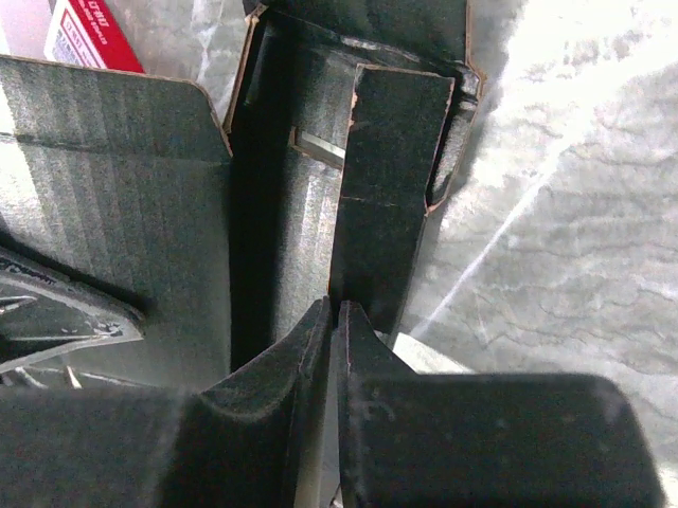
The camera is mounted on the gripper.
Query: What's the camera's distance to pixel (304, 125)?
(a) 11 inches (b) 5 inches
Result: b
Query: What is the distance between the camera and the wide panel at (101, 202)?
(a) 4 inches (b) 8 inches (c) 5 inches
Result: c
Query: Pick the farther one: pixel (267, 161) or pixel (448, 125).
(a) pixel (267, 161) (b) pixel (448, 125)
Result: a
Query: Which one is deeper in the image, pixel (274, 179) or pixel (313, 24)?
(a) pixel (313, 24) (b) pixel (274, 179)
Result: b
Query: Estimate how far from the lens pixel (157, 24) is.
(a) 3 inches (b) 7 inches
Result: b
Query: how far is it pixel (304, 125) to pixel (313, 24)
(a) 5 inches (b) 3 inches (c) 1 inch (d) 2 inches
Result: c
